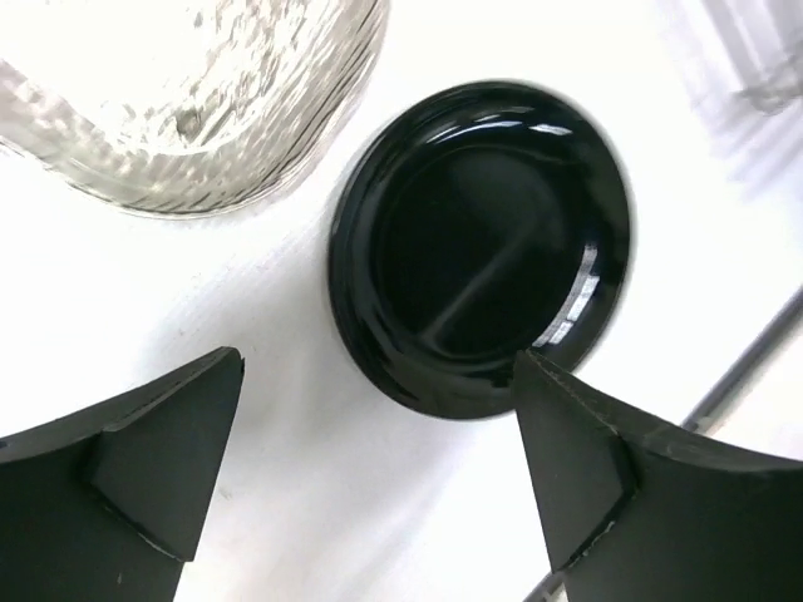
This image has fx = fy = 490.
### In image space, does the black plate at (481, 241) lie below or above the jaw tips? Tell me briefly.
In the picture, the black plate at (481, 241) is above the jaw tips.

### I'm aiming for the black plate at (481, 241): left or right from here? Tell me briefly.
Right, judging by the image.

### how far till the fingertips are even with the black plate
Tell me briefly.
Something like 8.1 cm.

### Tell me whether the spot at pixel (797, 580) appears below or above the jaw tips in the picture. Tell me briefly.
In the picture, the spot at pixel (797, 580) is below the jaw tips.

